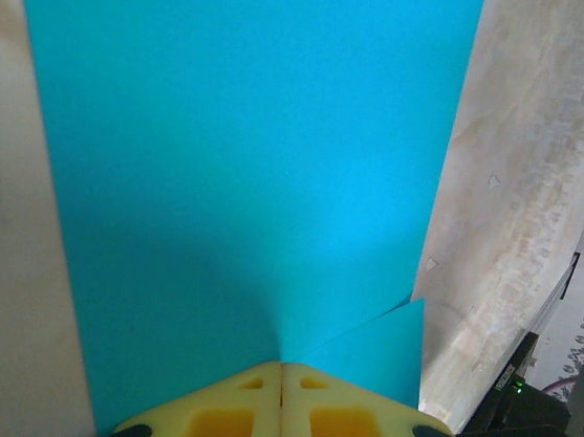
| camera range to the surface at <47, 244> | 4.7cm |
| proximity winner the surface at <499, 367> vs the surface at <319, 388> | the surface at <319, 388> |
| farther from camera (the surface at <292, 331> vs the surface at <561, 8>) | the surface at <561, 8> |
